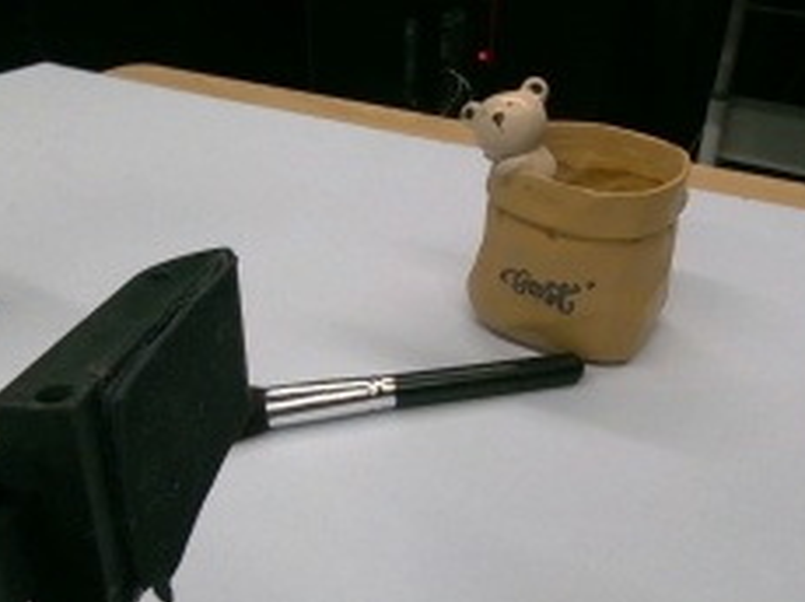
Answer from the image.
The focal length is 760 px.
Before I do anything, I need to know how wide the tan pouch located at x=568, y=281 is. (in centimeters) -> around 7.1 cm
Could you estimate how far the tan pouch located at x=568, y=281 is from the camera (centimeters)? -> around 28.7 cm
So how far is the tan pouch located at x=568, y=281 from the metal ferrule located at x=316, y=400 (centimeters)? -> around 10.2 cm
